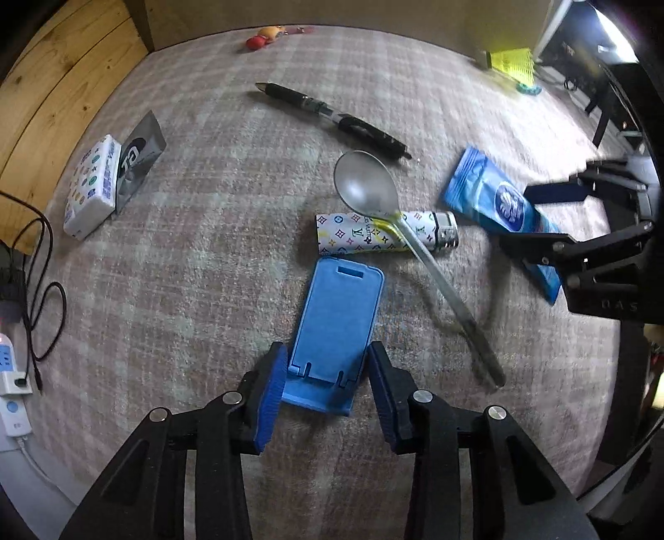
The distance between the lens and the surface at <140, 396> is 4.5 inches.
Seen from the camera, the surface at <272, 329> lies at a depth of 4.9 inches.
Measured in 3D, the distance from the surface at <530, 202> to the surface at <314, 487> is 9.1 inches.
Out of the surface at <314, 487> and the surface at <530, 202>, closest to the camera is the surface at <314, 487>.
The camera is separated from the surface at <310, 377> by 4.6 inches.
